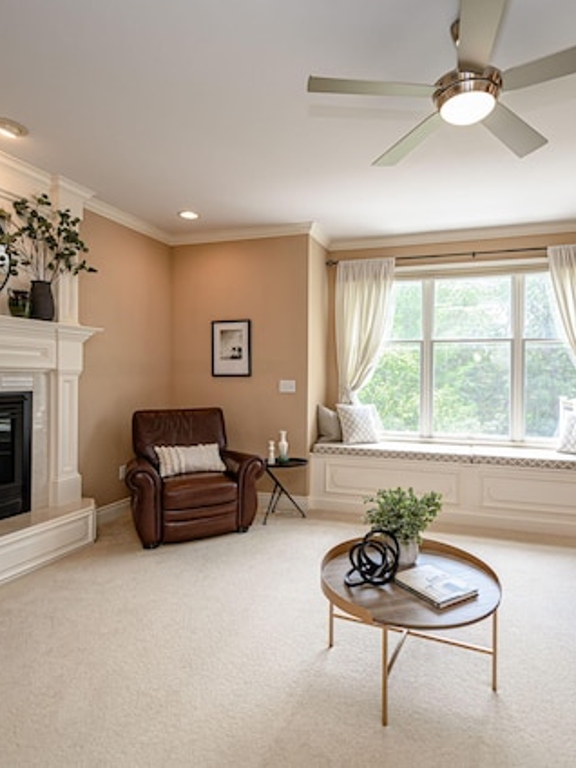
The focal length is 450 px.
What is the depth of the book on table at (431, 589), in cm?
185.9
